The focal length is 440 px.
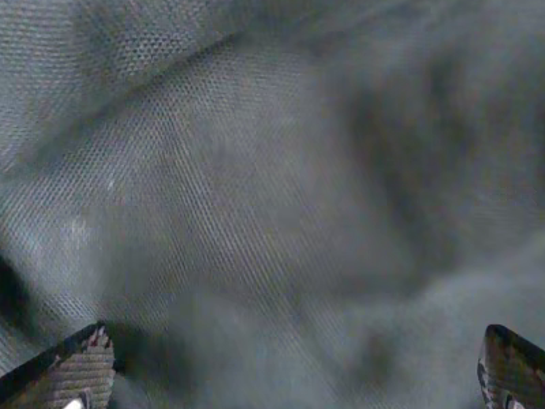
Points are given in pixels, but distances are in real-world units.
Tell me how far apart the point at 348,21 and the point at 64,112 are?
0.204 feet

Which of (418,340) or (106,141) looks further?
(418,340)

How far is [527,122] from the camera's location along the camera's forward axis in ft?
0.332

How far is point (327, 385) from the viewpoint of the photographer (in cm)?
12.7

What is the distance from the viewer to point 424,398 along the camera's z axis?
13.2cm

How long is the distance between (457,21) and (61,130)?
88 millimetres

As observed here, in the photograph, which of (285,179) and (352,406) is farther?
(352,406)

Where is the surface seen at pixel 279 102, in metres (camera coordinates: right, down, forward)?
(0.002, -0.022, 0.096)

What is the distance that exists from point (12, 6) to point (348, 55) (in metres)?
0.066

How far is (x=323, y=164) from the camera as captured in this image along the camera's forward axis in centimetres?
10.2

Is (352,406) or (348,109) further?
(352,406)

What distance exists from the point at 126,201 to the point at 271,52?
4.7 centimetres

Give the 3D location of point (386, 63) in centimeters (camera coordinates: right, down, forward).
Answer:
(2.5, -3.1, 9.4)

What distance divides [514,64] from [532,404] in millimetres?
70

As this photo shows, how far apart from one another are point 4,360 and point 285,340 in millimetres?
70

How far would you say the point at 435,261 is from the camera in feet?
0.375

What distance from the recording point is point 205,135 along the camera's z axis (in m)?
0.098

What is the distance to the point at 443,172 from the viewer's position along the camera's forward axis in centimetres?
10.5

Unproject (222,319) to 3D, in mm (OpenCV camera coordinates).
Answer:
(-13, 30, 116)

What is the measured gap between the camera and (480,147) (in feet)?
0.337

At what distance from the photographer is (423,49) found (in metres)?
0.094
